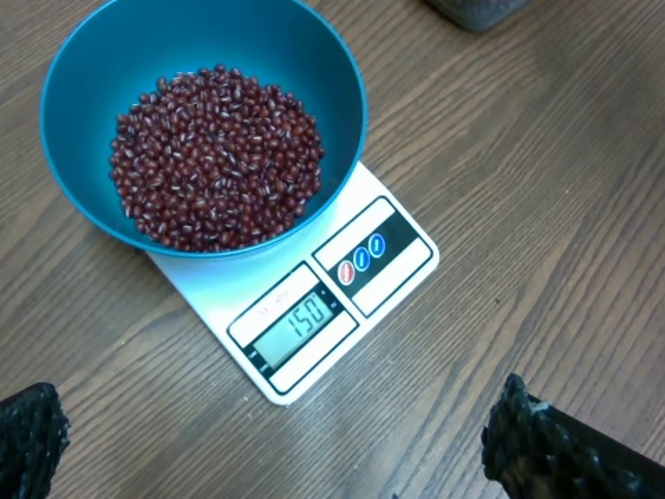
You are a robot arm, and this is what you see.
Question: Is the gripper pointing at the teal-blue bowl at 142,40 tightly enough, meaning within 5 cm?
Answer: no

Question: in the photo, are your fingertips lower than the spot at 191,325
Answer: yes

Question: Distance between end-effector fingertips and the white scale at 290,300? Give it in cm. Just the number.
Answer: 19.4

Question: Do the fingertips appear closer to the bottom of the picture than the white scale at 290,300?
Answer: yes

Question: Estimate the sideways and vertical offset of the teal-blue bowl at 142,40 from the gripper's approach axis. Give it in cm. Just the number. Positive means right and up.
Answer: [-8.7, 6.7]

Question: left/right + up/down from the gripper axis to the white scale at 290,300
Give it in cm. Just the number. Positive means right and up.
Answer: [0.4, -8.3]

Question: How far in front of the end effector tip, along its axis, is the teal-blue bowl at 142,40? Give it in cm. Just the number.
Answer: 23.0

